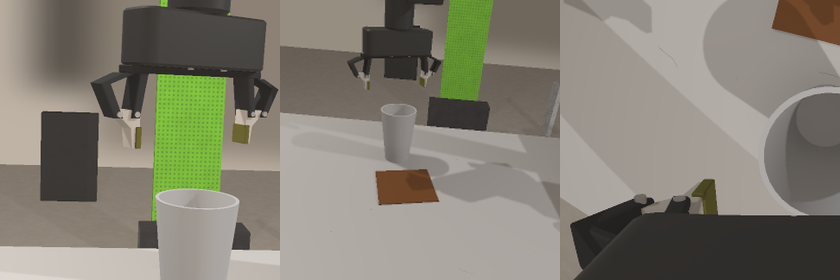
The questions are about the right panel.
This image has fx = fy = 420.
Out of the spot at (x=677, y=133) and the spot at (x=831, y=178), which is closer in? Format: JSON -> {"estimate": "spot at (x=831, y=178)"}
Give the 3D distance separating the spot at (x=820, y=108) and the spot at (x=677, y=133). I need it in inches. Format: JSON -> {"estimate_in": 4.5}
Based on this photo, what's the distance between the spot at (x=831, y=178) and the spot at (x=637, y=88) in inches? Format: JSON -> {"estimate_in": 6.7}
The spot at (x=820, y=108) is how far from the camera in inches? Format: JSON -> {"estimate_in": 11.6}
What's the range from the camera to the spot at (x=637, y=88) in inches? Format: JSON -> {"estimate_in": 13.2}
